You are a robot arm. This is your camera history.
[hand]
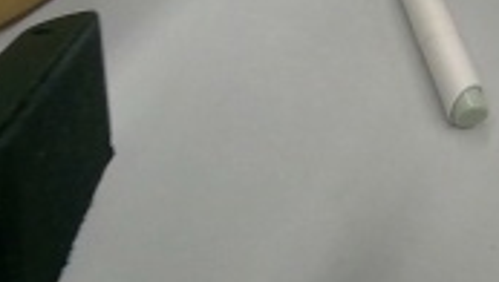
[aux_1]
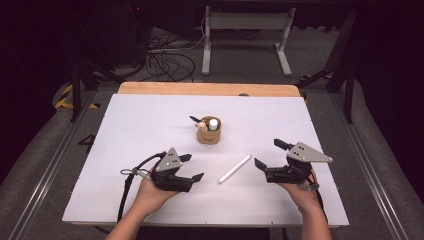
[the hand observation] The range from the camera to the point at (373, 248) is 16.5 cm.
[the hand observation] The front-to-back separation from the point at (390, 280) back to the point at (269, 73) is 3.8 cm.
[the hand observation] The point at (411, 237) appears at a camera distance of 16.7 cm.
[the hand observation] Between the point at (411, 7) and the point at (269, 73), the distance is 5.4 cm.
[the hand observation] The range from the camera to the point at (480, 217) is 17.0 cm.
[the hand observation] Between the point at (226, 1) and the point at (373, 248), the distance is 10.2 cm.
